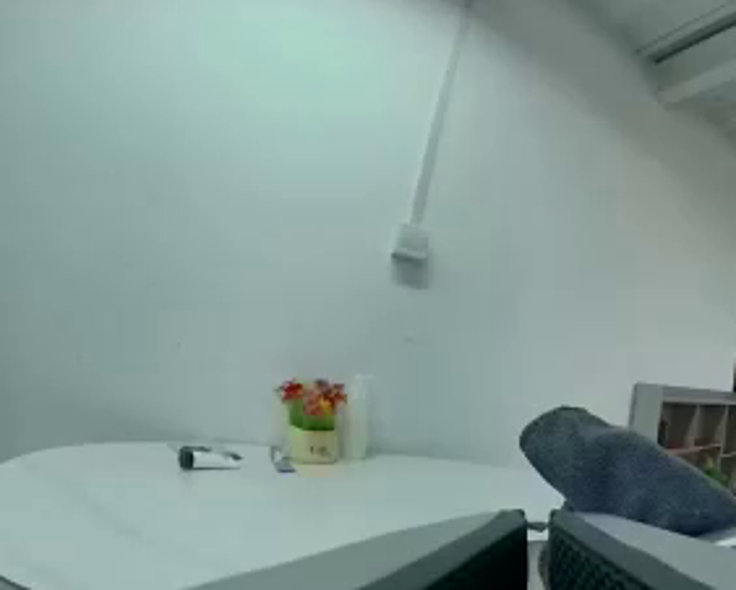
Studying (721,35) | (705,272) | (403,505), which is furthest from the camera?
(705,272)

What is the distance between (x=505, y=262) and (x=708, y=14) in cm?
138.6

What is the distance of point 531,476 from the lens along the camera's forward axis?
92.6 centimetres

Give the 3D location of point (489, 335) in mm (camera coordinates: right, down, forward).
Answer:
(359, 124, 1160)

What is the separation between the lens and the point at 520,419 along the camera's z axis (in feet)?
3.836

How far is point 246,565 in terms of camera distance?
509mm

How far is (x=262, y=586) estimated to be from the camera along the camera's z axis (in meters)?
0.076

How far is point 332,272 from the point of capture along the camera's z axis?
42.55 inches

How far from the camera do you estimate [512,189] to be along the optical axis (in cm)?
119.7

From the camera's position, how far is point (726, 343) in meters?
1.437

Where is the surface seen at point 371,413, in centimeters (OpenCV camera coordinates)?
(0.0, 31.9, 108.0)

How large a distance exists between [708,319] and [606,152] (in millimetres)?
1002

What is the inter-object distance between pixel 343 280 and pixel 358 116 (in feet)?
1.505

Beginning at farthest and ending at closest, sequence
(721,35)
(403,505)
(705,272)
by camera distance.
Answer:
(705,272), (721,35), (403,505)

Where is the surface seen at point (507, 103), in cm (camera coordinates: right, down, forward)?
(42.2, -65.6, 120.6)

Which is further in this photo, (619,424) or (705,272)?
(705,272)

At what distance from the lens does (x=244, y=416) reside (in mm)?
1022

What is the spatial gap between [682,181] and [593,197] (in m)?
0.630

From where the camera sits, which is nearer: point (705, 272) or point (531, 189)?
point (531, 189)

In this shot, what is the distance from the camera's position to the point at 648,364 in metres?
1.300

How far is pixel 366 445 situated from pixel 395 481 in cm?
16.0

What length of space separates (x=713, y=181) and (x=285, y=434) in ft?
7.182

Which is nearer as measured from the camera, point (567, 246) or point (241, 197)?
point (241, 197)
